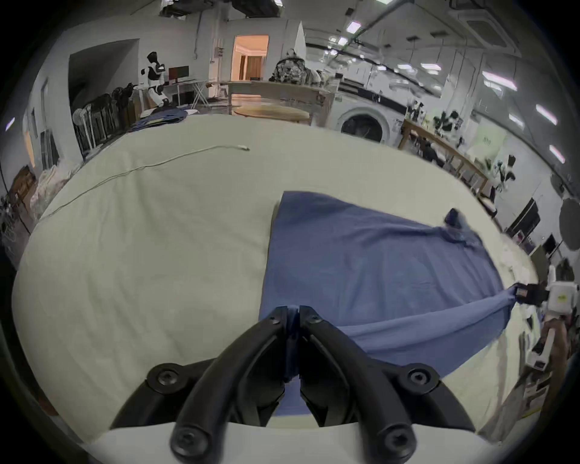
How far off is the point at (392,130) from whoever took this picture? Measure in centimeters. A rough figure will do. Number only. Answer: 106
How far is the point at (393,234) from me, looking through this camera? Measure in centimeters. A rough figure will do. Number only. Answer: 28
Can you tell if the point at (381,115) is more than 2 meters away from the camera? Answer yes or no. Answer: No.
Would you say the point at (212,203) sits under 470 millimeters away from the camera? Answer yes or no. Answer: Yes.
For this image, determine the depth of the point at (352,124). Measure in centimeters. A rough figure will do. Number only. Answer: 112
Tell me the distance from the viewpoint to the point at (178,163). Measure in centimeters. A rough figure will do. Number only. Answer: 33
